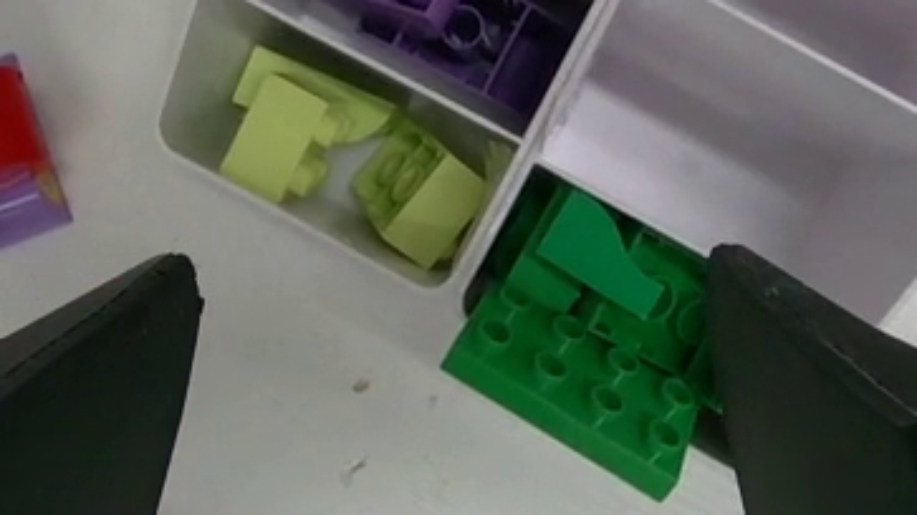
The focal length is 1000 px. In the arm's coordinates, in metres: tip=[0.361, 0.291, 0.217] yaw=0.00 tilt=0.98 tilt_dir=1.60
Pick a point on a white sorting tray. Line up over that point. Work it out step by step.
White sorting tray: at (842, 11)
Spot straight below the gripper: (486, 262)
Gap right in the picture ≈ 0.113 m
Gap up in the picture ≈ 0.078 m
Picture right, in the arm's axes = (cos(yaw), sin(yaw)) = (cos(0.00), sin(0.00)) = (1.000, 0.000)
Picture up, in the arm's axes = (-sin(yaw), cos(yaw)) = (0.000, 1.000)
Move = gap right * picture right + gap up * picture up = 0.113 * (1.000, 0.000) + 0.078 * (0.000, 1.000) = (0.113, 0.078) m
Goal = tip + move = (0.361, 0.291) + (0.113, 0.078) = (0.474, 0.369) m
Length of the move = sqrt(0.113^2 + 0.078^2) = 0.137 m
Lined up before moving (within 0.02 m)? 0.137 >= 0.02, so no
